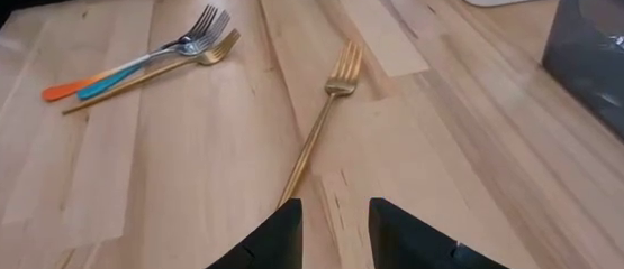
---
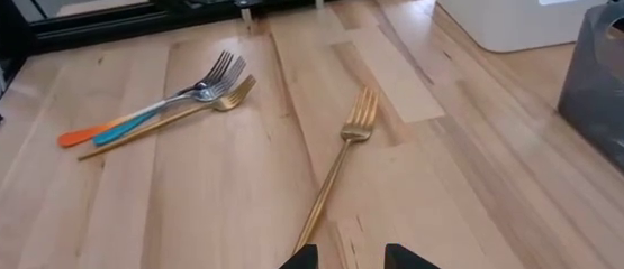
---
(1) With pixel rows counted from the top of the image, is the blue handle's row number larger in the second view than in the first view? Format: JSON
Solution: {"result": "yes"}
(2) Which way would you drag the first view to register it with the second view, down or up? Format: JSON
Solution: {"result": "down"}
